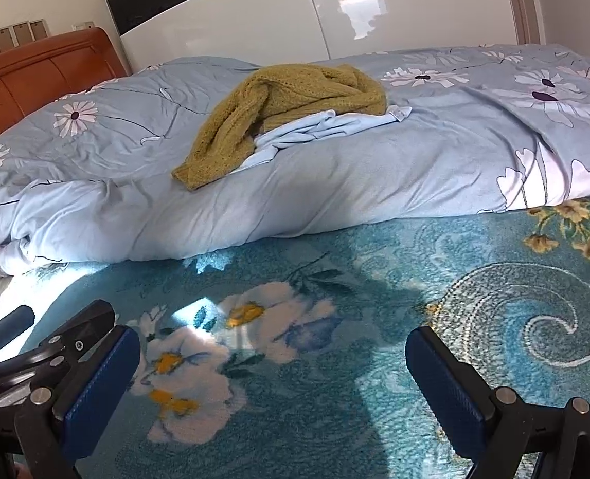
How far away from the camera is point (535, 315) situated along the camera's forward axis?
0.523 ft

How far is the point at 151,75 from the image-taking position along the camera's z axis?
92.6cm

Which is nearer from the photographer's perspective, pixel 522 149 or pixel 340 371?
pixel 340 371

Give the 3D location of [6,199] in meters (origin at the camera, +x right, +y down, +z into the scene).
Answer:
(-0.553, -0.079, 0.415)

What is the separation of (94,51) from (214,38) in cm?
59.4

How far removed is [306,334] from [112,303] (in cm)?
23.0

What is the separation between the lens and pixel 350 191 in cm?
27.7

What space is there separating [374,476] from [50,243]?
1.596ft

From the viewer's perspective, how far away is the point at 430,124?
0.321 meters

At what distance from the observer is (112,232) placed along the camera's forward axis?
13.12 inches

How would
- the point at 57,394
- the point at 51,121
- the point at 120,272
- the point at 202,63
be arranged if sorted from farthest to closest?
the point at 202,63, the point at 51,121, the point at 120,272, the point at 57,394

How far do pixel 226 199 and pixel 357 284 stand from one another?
159mm

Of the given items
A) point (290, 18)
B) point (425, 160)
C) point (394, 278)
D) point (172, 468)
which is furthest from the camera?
point (290, 18)

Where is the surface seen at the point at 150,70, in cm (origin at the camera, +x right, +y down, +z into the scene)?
(-54.1, -65.3, 99.0)

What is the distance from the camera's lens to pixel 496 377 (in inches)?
5.57

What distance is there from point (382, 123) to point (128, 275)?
0.352 meters

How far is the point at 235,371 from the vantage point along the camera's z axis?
0.201 m

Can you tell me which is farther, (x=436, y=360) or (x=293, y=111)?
(x=293, y=111)

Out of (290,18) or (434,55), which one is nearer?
(434,55)

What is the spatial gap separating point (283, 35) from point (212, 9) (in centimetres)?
38.5

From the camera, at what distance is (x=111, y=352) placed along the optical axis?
83 mm

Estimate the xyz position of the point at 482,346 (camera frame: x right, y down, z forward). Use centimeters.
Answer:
(11.6, 6.4, 16.1)

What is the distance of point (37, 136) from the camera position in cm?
56.4
